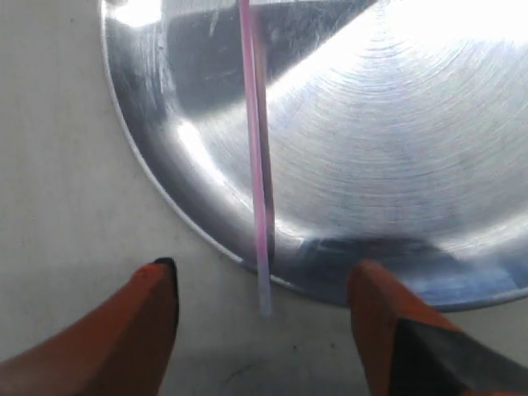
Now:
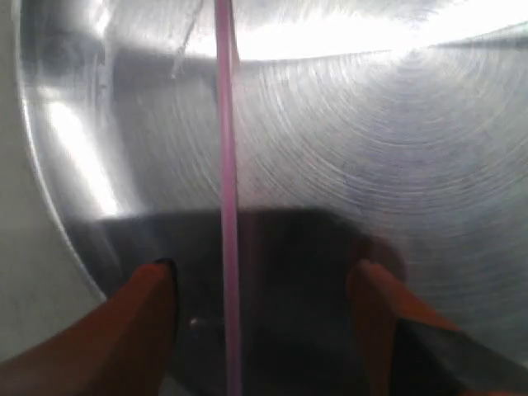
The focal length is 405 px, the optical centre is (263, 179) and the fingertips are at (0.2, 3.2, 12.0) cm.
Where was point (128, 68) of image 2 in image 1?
[178, 32]
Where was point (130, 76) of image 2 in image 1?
[180, 38]
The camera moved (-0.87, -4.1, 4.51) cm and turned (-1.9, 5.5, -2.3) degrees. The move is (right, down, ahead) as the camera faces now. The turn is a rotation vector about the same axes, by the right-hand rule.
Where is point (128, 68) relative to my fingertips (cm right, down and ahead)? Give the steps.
In image 1: (178, 32)
Lens distortion: small
Corrected for the turn = (178, 32) rotated by (1.9, -5.5, 2.3) degrees = (142, 8)
Parallax in y = 8 - 68 = -60 px
Pixels from centre = 8 - 179 = -171 px
Depth = (focal length * move down - pixels from centre * move ahead) / parallax = (405 * (-4.1) - (-171) * 4.51) / (-60) = (-1660.5 - (-771.21)) / (-60) = -889.29 / (-60) = 14.8 cm
Right of the camera = (x - centre x) * depth / focal length = (128 - 263) * 14.8 / 405 = -4.9 cm
Down from the camera = (y - centre y) * depth / focal length = (68 - 179) * 14.8 / 405 = -4.1 cm
Offset = (right, down, depth) - fingertips = (-4.9, -4.1, 14.8) - (0.2, 3.2, 12.0) = (-5.1, -7.3, 2.8) cm
Between the fingers? no
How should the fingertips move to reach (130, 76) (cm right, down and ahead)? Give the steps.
In image 1: (180, 38)
Lens distortion: small
Corrected for the turn = (180, 38) rotated by (1.9, -5.5, 2.3) degrees = (144, 15)
Parallax in y = 15 - 76 = -61 px
Pixels from centre = 15 - 179 = -164 px
Depth = (focal length * move down - pixels from centre * move ahead) / parallax = (405 * (-4.1) - (-164) * 4.51) / (-61) = (-1660.5 - (-739.64)) / (-61) = -920.86 / (-61) = 15.1 cm
Right of the camera = (x - centre x) * depth / focal length = (130 - 263) * 15.1 / 405 = -5.0 cm
Down from the camera = (y - centre y) * depth / focal length = (76 - 179) * 15.1 / 405 = -3.8 cm
Offset = (right, down, depth) - fingertips = (-5.0, -3.8, 15.1) - (0.2, 3.2, 12.0) = (-5.2, -7.0, 3.1) cm
Between the fingers? no
